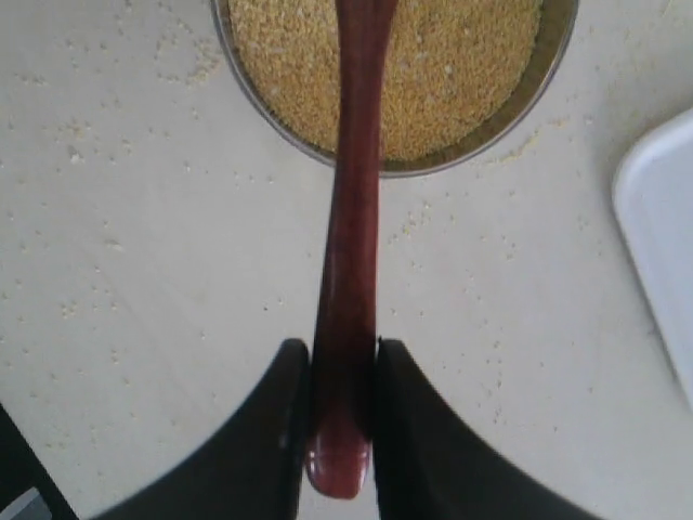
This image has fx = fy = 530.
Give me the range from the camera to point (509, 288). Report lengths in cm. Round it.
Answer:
30 cm
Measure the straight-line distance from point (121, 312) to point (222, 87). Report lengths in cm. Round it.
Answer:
13 cm
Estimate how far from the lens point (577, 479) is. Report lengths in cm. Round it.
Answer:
34 cm
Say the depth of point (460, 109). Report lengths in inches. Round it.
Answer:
9 in
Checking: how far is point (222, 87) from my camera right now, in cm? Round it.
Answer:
26 cm
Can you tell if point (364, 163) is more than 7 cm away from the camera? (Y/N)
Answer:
Y
